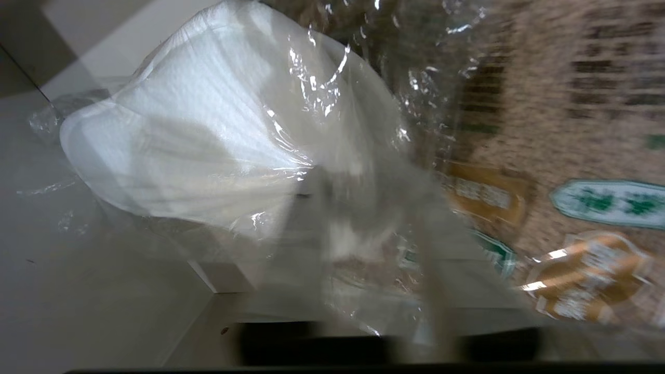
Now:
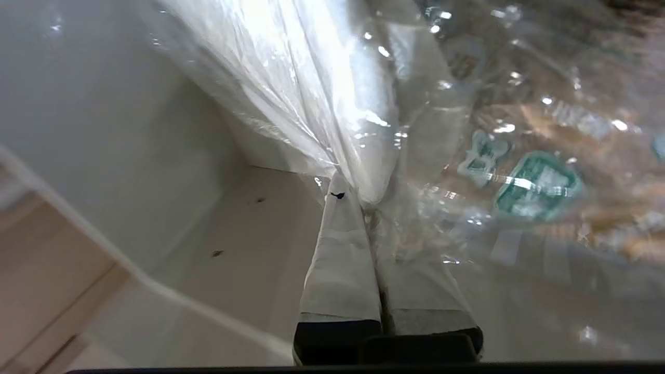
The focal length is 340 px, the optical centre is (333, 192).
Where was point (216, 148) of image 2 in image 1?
[180, 279]
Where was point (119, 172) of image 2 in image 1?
[63, 333]
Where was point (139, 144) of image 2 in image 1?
[88, 296]
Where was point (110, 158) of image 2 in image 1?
[52, 320]
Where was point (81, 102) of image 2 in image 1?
[15, 267]
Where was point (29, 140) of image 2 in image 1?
out of view
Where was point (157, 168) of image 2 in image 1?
[111, 316]
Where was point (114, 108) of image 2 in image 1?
[56, 264]
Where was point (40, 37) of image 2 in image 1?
out of view
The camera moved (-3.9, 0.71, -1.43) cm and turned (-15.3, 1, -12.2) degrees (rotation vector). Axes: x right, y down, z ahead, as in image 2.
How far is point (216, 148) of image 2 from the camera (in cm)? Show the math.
In image 1: (180, 279)
Lens distortion: small
Corrected for the turn = (180, 279) rotated by (15.3, -1, 12.2) degrees = (171, 153)
Parallax in x = 171 − 216 = -45 px
Pixels from centre = 171 − 333 = -162 px
Depth = (focal length × move right − pixels from centre × move ahead) ÷ parallax = (340 × (-3.9) − (-162) × (-1.43)) ÷ (-45) = (-1326 − 231.66) ÷ (-45) = -1557.66 ÷ (-45) = 34.6 cm
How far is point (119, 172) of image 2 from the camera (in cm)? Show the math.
In image 1: (63, 333)
Lens distortion: small
Corrected for the turn = (63, 333) rotated by (15.3, -1, 12.2) degrees = (53, 180)
Parallax in x = 53 − 119 = -66 px
Pixels from centre = 53 − 333 = -280 px
Depth = (focal length × move right − pixels from centre × move ahead) ÷ parallax = (340 × (-3.9) − (-280) × (-1.43)) ÷ (-66) = (-1326 − 400.4) ÷ (-66) = -1726.4 ÷ (-66) = 26.2 cm
